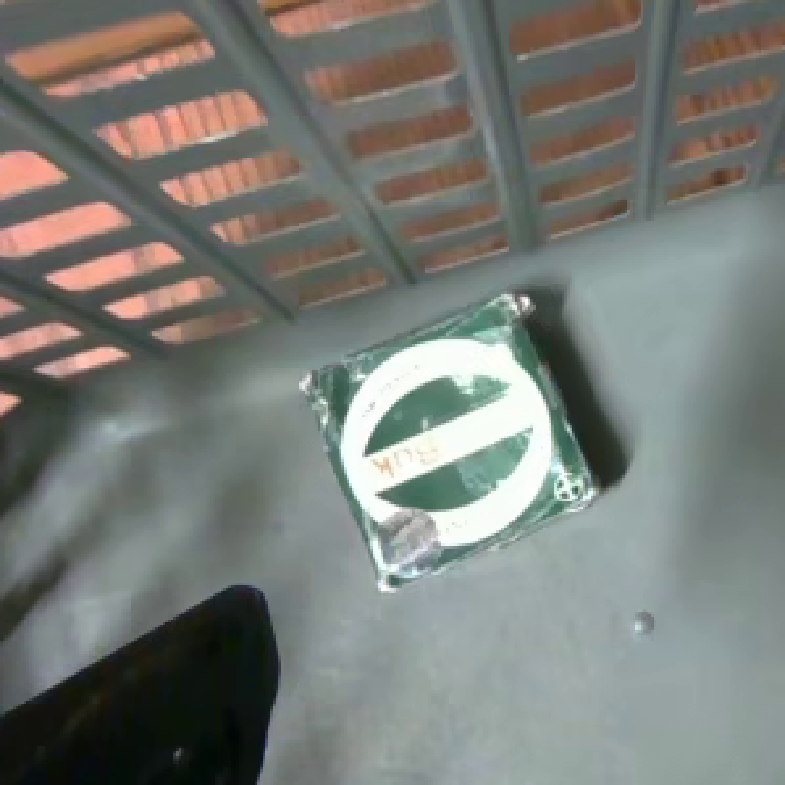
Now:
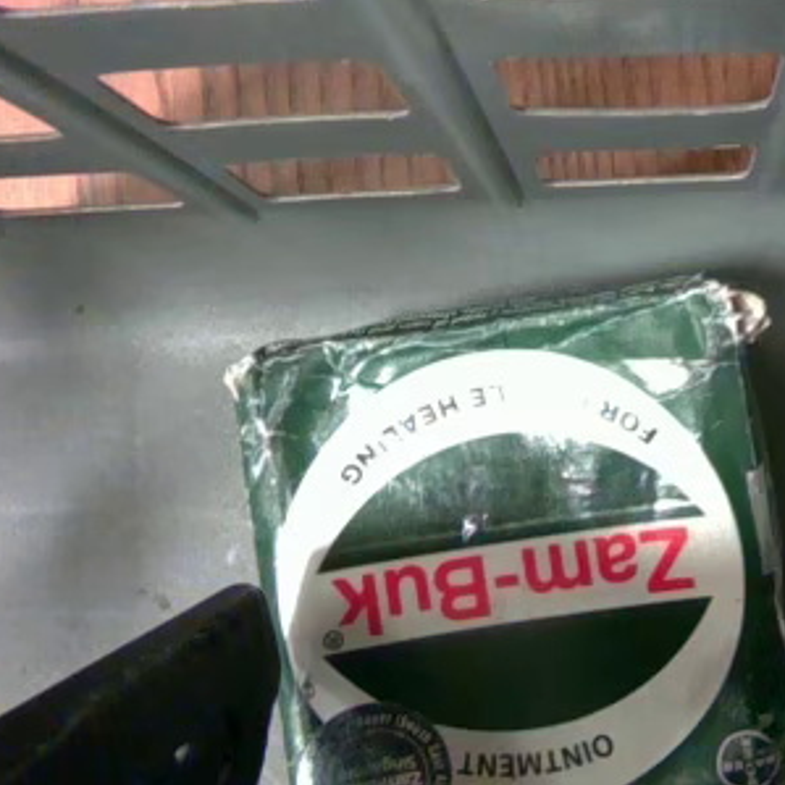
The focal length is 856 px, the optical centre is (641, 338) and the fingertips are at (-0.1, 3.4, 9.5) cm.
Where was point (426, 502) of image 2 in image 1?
[403, 417]
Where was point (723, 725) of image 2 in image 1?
[554, 476]
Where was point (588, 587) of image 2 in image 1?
[481, 435]
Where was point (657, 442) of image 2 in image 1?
[495, 364]
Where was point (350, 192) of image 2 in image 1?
[336, 296]
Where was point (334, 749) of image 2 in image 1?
[387, 534]
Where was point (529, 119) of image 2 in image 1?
[412, 243]
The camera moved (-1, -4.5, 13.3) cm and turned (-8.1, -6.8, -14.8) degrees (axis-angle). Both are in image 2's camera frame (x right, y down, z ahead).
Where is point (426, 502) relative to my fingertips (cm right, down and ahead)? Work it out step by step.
In image 1: (403, 417)
Lens distortion: small
Without the rotation = (403, 417) rotated by (8.1, 6.8, 14.8) degrees = (512, 247)
Disparity in y = 247 - 502 = -255 px
Pixels from centre = 247 - 338 = -91 px
Depth = (focal length · move down - pixels from centre · move ahead) / disparity = (856 · (-4.5) - (-91) · 13.3) / (-255) = (-3852 - (-1210.3)) / (-255) = -2641.7 / (-255) = 10.4 cm
Right of the camera = (x - centre x) · depth / focal length = (426 - 641) · 10.4 / 856 = -2.6 cm
Down from the camera = (y - centre y) · depth / focal length = (502 - 338) · 10.4 / 856 = 2.0 cm
From the fingertips = (right, down, depth) - fingertips = (-2.6, 2.0, 10.4) - (-0.1, 3.4, 9.5) = (-2.5, -1.4, 0.9) cm
Between the fingers? maybe
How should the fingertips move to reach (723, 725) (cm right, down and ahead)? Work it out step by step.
In image 1: (554, 476)
Lens distortion: small
Without the rotation = (554, 476) rotated by (8.1, 6.8, 14.8) degrees = (639, 341)
Disparity in y = 341 - 725 = -384 px
Pixels from centre = 341 - 338 = 3 px
Depth = (focal length · move down - pixels from centre · move ahead) / disparity = (856 · (-4.5) - 3 · 13.3) / (-384) = (-3852 - 39.9) / (-384) = -3891.9 / (-384) = 10.1 cm
Right of the camera = (x - centre x) · depth / focal length = (723 - 641) · 10.1 / 856 = 1.0 cm
Down from the camera = (y - centre y) · depth / focal length = (725 - 338) · 10.1 / 856 = 4.6 cm
From the fingertips = (right, down, depth) - fingertips = (1.0, 4.6, 10.1) - (-0.1, 3.4, 9.5) = (1.1, 1.2, 0.6) cm
Between the fingers? maybe
